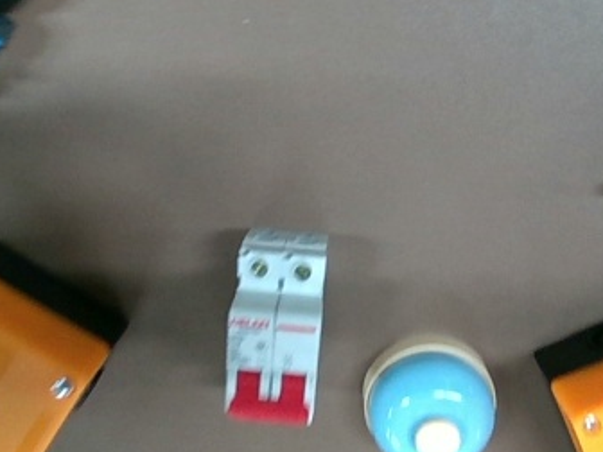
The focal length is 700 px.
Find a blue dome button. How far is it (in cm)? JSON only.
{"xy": [429, 404], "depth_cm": 30.5}
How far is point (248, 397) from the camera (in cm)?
27.2
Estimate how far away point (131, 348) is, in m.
0.34
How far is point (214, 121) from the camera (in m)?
0.31
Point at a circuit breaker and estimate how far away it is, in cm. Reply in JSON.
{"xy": [280, 327], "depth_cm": 26.7}
